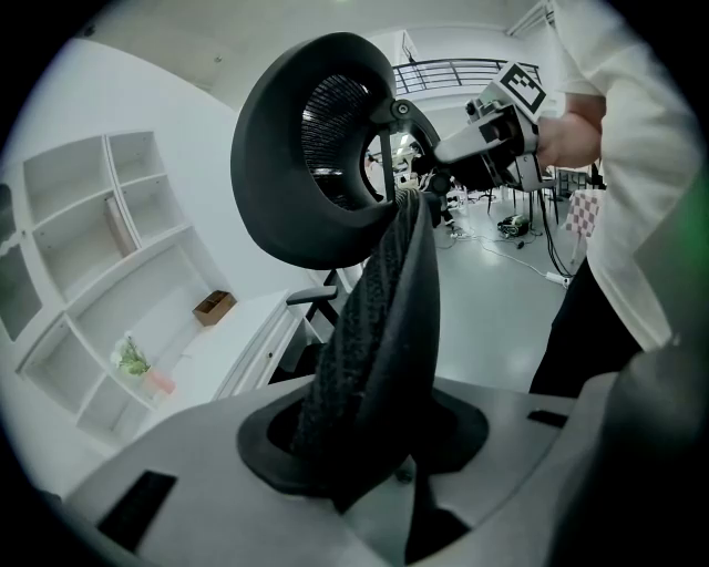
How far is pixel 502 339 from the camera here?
0.923 metres

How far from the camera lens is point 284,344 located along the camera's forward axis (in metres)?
0.654

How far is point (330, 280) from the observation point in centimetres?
245.3

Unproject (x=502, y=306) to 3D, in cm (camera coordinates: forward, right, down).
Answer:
(111.5, 120.0, 17.7)

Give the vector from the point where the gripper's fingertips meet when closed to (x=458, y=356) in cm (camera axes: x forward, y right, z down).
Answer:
(88.5, 68.8, 43.8)

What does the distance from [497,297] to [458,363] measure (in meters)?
0.736

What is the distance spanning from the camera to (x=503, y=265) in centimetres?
145.1

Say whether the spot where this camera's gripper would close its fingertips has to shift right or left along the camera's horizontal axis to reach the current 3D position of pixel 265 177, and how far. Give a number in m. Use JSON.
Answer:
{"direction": "left", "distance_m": 0.057}

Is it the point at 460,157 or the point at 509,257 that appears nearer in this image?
the point at 460,157

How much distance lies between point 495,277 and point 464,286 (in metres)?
0.345

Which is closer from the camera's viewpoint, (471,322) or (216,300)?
(216,300)

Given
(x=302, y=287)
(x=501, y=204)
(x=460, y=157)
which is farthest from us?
(x=501, y=204)

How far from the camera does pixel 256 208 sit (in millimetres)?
76

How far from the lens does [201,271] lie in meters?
0.794

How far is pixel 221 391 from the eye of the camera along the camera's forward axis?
0.363m

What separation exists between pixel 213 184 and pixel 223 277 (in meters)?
0.623

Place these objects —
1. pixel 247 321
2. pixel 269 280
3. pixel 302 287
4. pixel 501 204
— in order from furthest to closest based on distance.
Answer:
pixel 501 204
pixel 302 287
pixel 269 280
pixel 247 321

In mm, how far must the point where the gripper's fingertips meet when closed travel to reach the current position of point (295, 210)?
106

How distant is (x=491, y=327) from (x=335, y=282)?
191.1 centimetres

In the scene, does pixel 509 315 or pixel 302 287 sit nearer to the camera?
pixel 509 315

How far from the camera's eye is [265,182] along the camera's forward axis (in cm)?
7.4

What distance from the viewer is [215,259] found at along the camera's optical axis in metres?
0.746

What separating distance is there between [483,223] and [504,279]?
1.692 metres

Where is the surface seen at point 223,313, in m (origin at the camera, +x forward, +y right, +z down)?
(0.767, -0.732, 0.161)

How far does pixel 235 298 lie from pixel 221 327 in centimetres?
23.8

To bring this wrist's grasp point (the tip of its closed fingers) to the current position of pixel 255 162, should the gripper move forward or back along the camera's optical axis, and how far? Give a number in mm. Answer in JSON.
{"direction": "back", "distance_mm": 41}

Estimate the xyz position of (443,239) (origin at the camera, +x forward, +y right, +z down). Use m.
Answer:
(2.420, 1.374, -0.713)
